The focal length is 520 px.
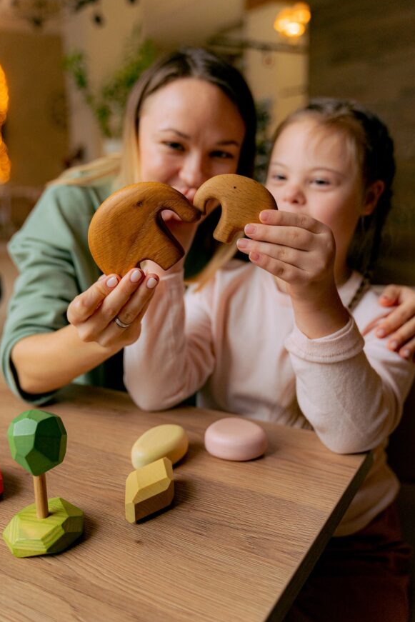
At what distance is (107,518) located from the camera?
497 mm

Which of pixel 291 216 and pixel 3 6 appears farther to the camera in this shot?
pixel 3 6

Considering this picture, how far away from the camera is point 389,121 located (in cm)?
151

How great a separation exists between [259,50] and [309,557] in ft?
18.5

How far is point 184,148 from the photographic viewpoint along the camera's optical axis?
732 millimetres

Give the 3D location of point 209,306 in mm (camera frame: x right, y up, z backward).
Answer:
(4, 8, -919)

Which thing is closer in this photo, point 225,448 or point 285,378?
point 225,448

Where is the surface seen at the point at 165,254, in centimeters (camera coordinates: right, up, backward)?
(-4, 6, -55)

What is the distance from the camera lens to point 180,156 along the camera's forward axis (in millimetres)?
740

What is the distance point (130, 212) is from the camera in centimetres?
51

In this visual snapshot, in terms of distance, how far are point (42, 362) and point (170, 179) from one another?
1.03 feet

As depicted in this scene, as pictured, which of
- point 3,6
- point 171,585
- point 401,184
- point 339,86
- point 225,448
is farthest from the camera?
point 3,6

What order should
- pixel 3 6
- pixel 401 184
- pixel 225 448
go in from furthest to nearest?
1. pixel 3 6
2. pixel 401 184
3. pixel 225 448

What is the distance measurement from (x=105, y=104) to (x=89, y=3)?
2.44 feet

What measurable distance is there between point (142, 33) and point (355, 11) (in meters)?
3.72

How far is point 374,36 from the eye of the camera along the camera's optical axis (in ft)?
5.27

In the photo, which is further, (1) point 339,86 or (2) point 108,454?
(1) point 339,86

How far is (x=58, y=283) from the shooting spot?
2.66 ft

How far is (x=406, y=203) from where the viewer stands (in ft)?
4.94

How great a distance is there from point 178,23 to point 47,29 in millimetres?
1603

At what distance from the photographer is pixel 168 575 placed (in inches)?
16.7

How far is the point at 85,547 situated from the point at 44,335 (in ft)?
1.07

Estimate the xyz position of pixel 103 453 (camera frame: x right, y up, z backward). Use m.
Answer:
(-0.12, -0.17, -0.61)
